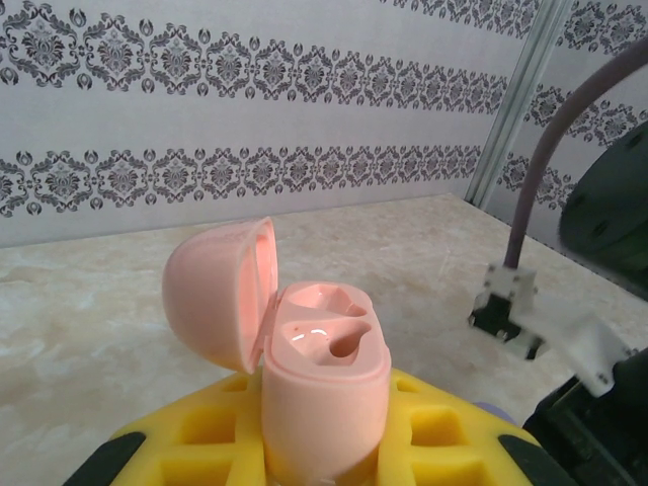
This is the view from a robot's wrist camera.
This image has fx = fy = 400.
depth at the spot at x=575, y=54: 680 mm
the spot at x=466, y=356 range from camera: 407 mm
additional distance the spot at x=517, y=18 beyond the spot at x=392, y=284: 180 mm
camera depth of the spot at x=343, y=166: 634 mm
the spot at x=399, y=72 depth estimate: 600 mm
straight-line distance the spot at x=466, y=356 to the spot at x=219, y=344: 394 mm
